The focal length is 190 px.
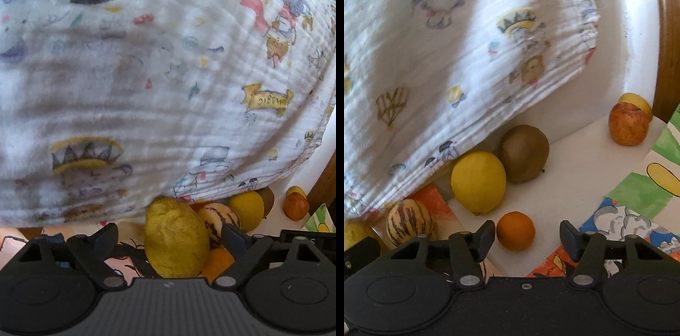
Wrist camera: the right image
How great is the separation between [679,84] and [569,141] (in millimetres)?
229

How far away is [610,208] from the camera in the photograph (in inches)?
6.70

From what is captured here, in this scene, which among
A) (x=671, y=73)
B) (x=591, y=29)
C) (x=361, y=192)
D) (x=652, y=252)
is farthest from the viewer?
(x=671, y=73)

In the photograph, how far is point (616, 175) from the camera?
0.208 m

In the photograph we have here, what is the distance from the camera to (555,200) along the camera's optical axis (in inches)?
7.73

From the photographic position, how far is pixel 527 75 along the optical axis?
0.165 metres

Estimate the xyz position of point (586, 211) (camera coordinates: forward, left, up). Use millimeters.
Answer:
(178, -73, -42)

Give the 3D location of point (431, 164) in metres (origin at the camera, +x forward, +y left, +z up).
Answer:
(0.168, 0.074, 0.004)

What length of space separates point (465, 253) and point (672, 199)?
21.6 centimetres

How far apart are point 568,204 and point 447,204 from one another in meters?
0.131

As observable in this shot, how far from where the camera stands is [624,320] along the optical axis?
3.2cm

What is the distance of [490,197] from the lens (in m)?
0.179

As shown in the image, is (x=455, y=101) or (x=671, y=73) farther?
(x=671, y=73)

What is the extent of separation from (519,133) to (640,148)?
0.596 feet

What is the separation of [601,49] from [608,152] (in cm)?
16.1

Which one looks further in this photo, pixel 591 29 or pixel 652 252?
pixel 591 29

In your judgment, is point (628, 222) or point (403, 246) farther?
point (628, 222)

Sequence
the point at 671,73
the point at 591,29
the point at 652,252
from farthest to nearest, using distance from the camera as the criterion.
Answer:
1. the point at 671,73
2. the point at 591,29
3. the point at 652,252

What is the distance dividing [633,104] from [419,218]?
314 mm

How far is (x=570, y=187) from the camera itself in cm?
20.7

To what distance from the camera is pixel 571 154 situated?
0.247 m

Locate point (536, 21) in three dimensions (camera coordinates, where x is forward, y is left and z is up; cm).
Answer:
(13.5, -1.9, 13.1)

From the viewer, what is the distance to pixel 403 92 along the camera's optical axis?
0.123 metres
